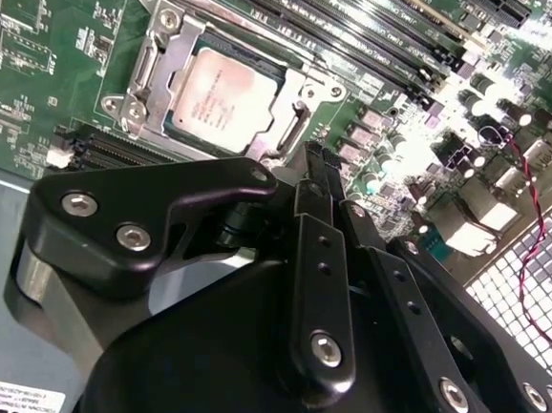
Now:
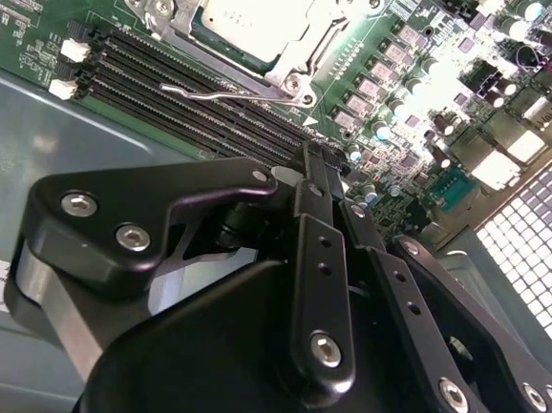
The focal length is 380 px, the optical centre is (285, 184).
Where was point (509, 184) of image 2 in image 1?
[486, 251]
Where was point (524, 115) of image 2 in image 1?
[496, 185]
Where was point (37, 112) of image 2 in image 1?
hidden
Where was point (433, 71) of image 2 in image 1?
[400, 148]
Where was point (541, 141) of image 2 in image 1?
[514, 211]
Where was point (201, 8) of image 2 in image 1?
[170, 111]
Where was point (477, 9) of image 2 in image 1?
[434, 97]
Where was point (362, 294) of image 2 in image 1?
on the gripper
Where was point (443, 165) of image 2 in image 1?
[421, 231]
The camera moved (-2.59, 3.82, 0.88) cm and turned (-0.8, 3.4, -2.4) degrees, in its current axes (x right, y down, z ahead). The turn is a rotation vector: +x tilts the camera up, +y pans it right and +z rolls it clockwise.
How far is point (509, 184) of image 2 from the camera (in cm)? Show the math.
Same point in image 1: (486, 251)
Lens distortion: small
With the camera's turn undone = (486, 251) rotated by (0.8, -3.4, 2.4) degrees = (455, 251)
Shift in y = 251 − 184 = 67 px
Pixels from centre = 251 − 184 = 67 px
Depth = (focal length × move down − pixels from centre × move ahead) / shift = (380 × 3.82 − 67 × 0.88) / 67 = (1451.6 − 58.96) / 67 = 1392.64 / 67 = 20.8 cm
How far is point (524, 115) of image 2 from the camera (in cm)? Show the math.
Same point in image 1: (496, 185)
Lens distortion: small
With the camera's turn undone = (496, 185) rotated by (0.8, -3.4, 2.4) degrees = (467, 188)
Shift in y = 188 − 115 = 73 px
Pixels from centre = 188 − 184 = 4 px
Depth = (focal length × move down − pixels from centre × move ahead) / shift = (380 × 3.82 − 4 × 0.88) / 73 = (1451.6 − 3.52) / 73 = 1448.08 / 73 = 19.8 cm
